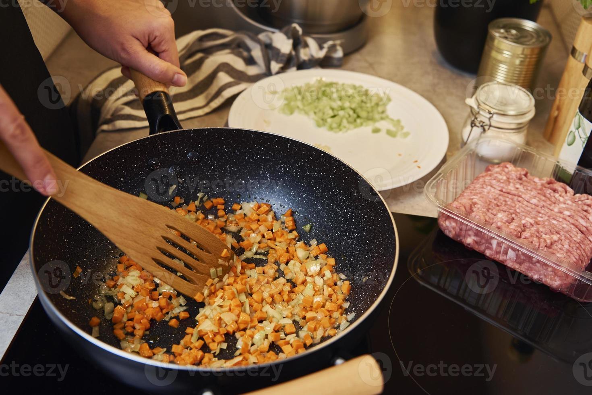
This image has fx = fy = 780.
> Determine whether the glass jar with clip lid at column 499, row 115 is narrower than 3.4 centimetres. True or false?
False
